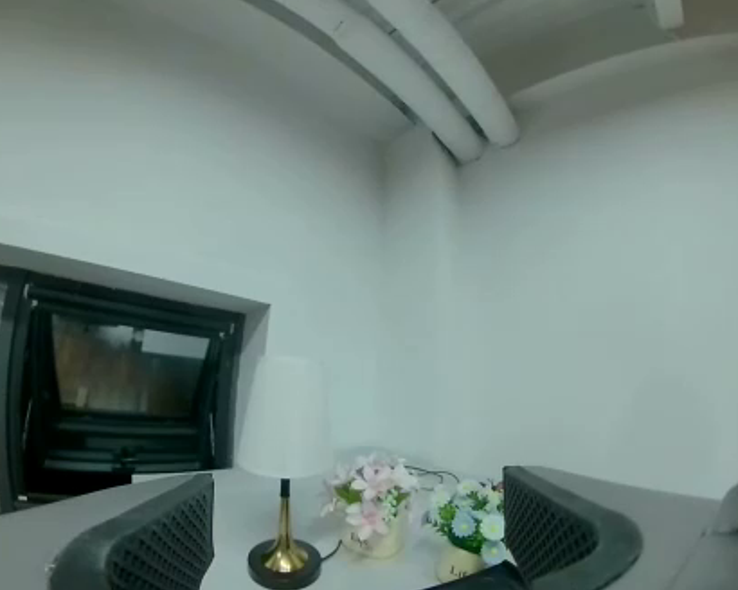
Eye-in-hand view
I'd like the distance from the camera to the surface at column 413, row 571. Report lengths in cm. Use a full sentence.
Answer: The range from the camera to the surface at column 413, row 571 is 33.1 cm.
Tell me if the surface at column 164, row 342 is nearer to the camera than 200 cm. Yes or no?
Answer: yes
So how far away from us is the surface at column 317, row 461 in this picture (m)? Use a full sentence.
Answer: The surface at column 317, row 461 sits 0.338 m from the camera.
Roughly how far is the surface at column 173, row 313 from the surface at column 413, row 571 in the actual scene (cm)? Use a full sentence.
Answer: Measured point to point, the surface at column 173, row 313 and the surface at column 413, row 571 are 115.6 cm apart.
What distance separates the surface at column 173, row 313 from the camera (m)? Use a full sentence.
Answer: From where the picture was taken, the surface at column 173, row 313 is about 0.951 m away.
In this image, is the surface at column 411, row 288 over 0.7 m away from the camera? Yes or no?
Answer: yes
